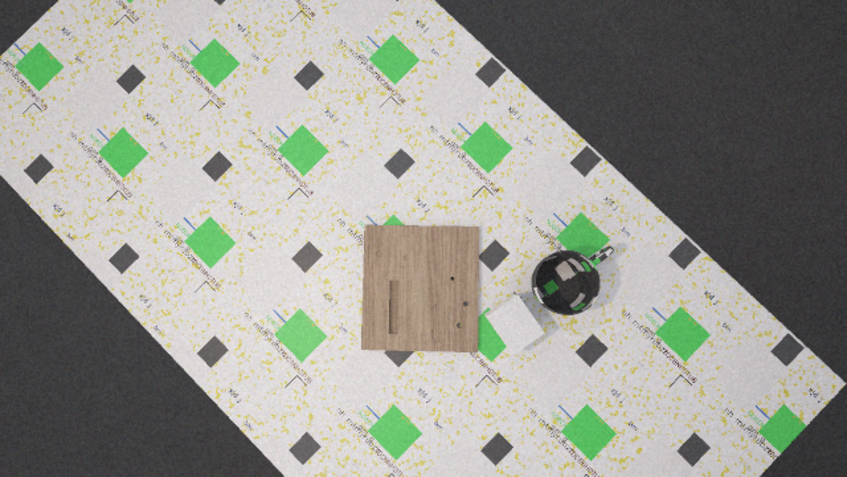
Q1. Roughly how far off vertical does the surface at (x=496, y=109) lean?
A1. 90 degrees

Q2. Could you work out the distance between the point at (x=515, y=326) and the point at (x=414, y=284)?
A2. 16 centimetres

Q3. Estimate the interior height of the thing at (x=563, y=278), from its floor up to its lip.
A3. 7 centimetres

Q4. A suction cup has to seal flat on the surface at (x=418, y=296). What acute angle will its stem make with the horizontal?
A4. 90 degrees

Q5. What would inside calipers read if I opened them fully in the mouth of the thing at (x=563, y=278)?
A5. 8 centimetres

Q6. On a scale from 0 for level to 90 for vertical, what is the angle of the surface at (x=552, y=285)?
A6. 0 degrees

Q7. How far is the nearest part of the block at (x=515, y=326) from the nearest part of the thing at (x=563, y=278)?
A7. 2 centimetres

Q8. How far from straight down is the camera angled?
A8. 5 degrees

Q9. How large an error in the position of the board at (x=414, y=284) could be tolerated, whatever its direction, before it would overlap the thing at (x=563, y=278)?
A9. 7 centimetres

